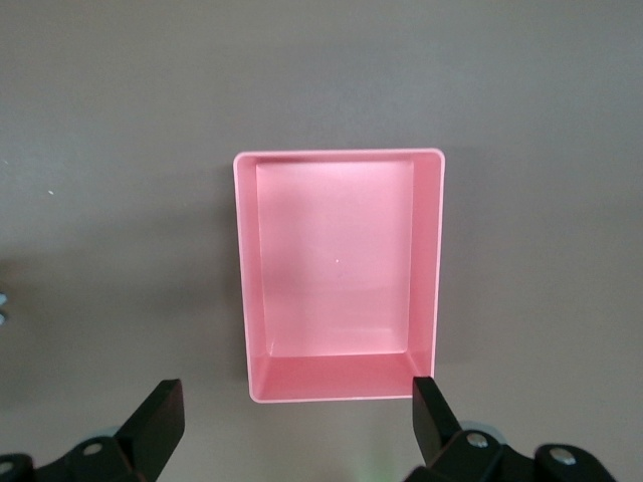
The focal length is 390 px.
(1) What's the z-distance of the pink bin from the camera?
Solution: about 22.4 inches
(2) i need the depth for the surface at (x=491, y=271)
Solution: about 22.6 inches
